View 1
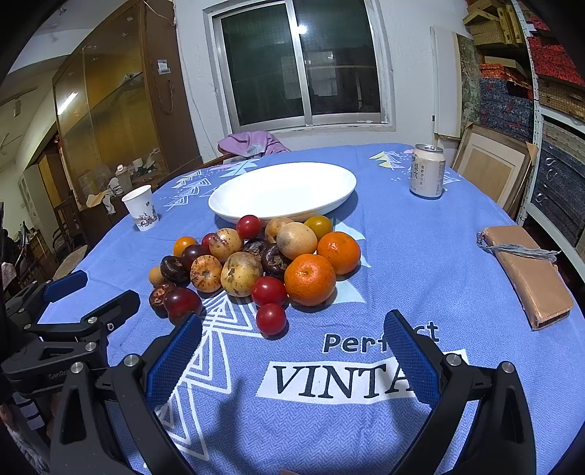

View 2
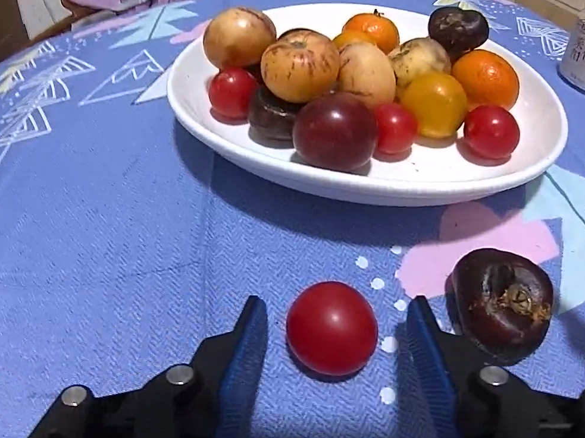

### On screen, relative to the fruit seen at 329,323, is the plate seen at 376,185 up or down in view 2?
up

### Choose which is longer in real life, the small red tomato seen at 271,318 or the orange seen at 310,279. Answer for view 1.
the orange

